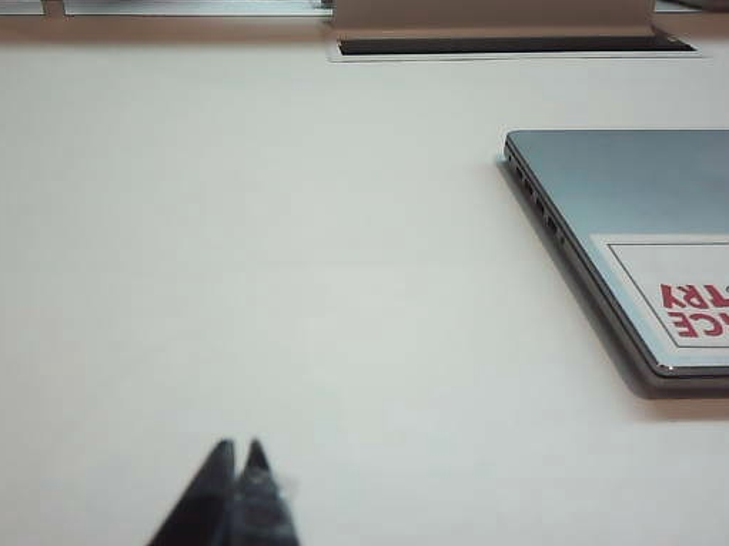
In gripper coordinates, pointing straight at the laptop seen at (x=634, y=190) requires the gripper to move down.
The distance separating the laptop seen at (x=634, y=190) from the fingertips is 0.370 meters.
